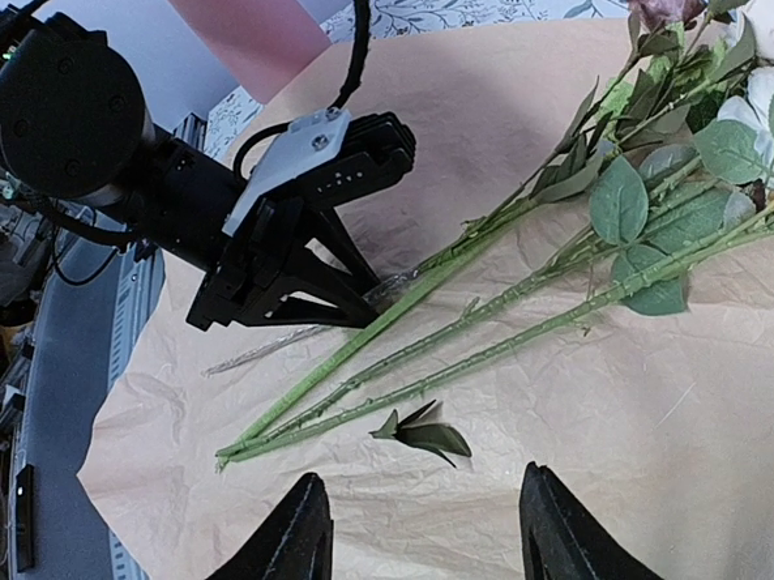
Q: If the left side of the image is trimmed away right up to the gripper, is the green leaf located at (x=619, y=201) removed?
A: no
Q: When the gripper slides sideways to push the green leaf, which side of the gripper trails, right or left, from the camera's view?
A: left
